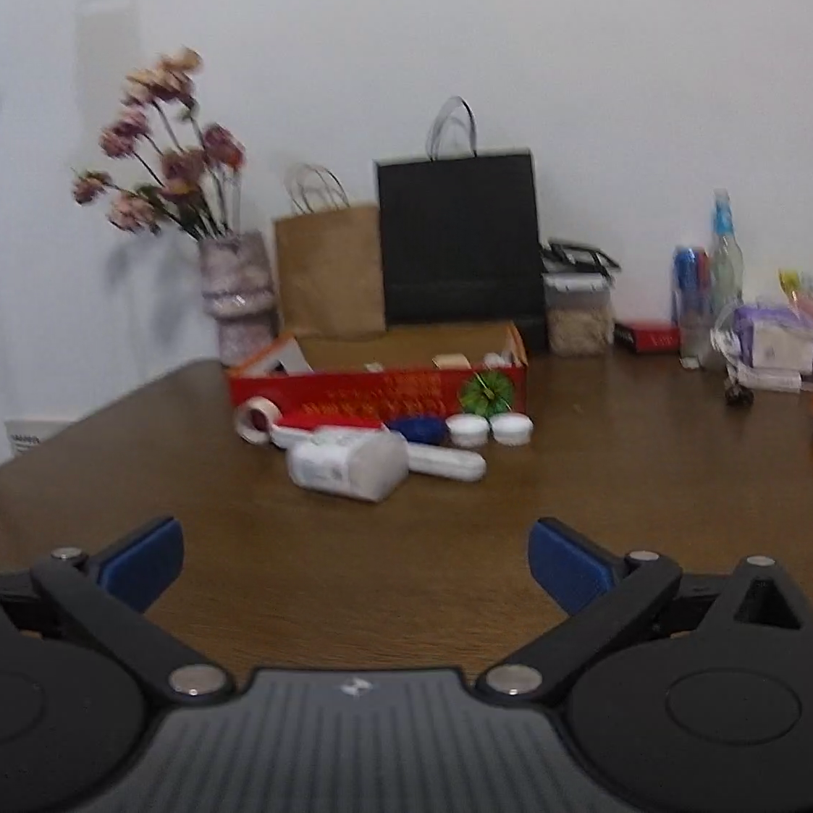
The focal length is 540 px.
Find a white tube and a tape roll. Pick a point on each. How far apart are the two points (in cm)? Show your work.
White tube: at (448, 464), depth ~ 45.9 cm
Tape roll: at (258, 420), depth ~ 58.9 cm
Gap across the image ~ 19.1 cm
Depth gap = 58.9 - 45.9 = 13.0 cm
Distance = sqrt(gap across the image**2 + depth gap**2) = sqrt(19.1**2 + 13.0**2) = 23.1 cm
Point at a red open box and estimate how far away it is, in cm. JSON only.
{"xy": [379, 390], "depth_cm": 56.9}
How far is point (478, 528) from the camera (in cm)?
38.3
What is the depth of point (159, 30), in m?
0.910
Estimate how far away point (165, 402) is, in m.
0.798
